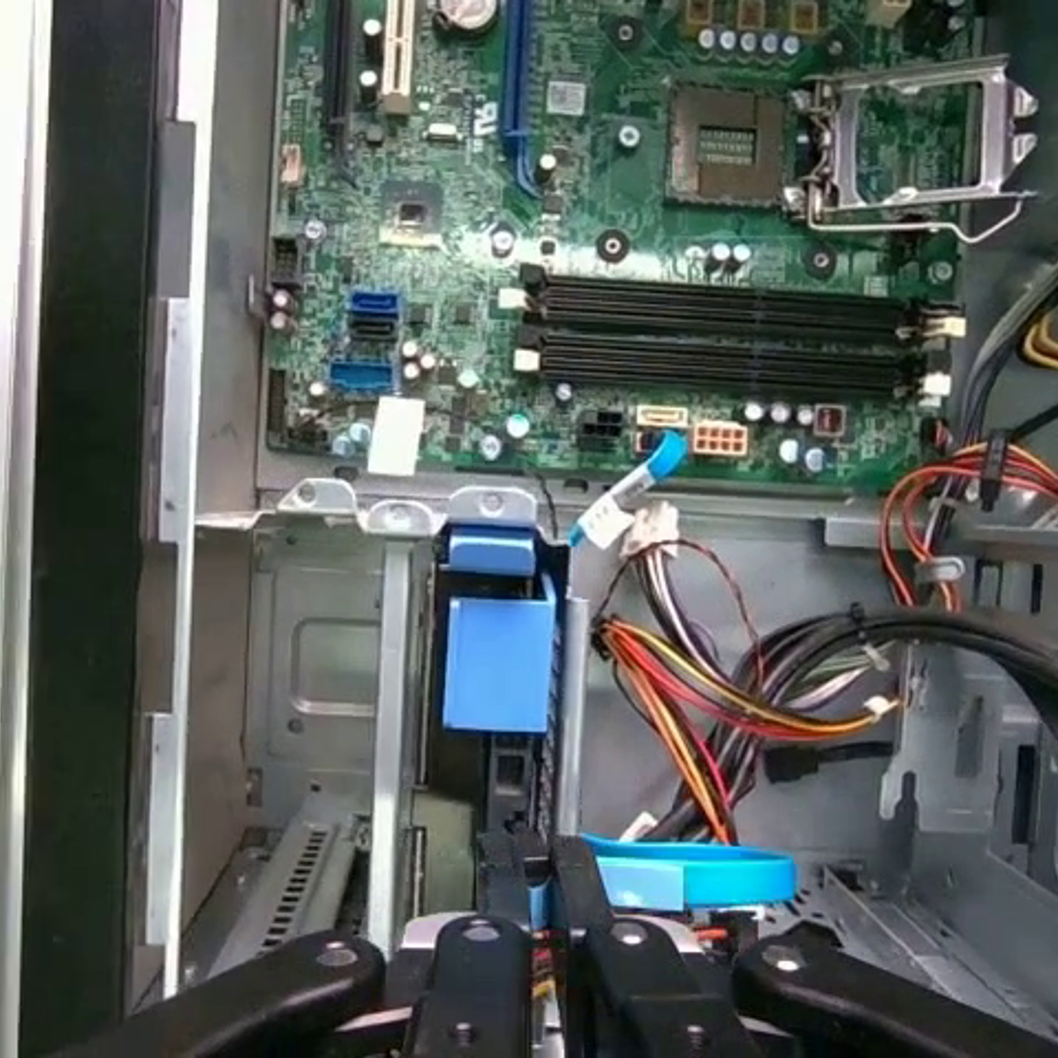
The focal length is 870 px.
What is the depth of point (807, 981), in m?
0.101
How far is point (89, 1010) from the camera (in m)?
0.158
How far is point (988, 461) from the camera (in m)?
0.277
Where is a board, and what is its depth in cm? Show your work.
Position in the image: (455, 252)
Edges: (274, 216), (954, 251)
Apparent size = √((954 − 274)² + (251 − 216)²) = 681 px
True size ≈ 24.3 cm
Depth = focal length × true size ÷ apparent size = 870 × 24.3 ÷ 681 = 31.0 cm
